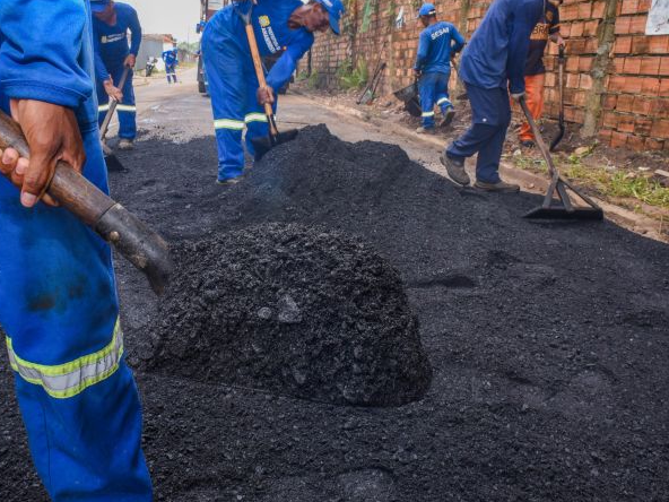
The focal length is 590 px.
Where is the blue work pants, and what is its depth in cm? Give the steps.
Location: (232, 94)
Endpoints: (220, 13), (241, 173)
Apparent size = √((241 - 220)² + (173 - 13)²) = 161 px
Real size ≈ 99.1 cm
Depth = focal length · real size / apparent size = 590 · 99.1 / 161 = 363.2 cm
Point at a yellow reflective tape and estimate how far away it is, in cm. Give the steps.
Location: (71, 370)
Endpoints: (20, 377), (120, 360)
Apparent size = √((120 - 20)² + (377 - 360)²) = 101 px
Real size ≈ 21.9 cm
Depth = focal length · real size / apparent size = 590 · 21.9 / 101 = 127.9 cm
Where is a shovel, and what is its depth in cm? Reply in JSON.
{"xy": [260, 76], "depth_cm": 362.2}
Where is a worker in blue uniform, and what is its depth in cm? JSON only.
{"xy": [504, 67], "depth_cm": 340.8}
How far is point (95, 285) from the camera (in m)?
1.30
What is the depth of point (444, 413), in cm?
171.6
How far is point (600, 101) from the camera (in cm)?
424.5
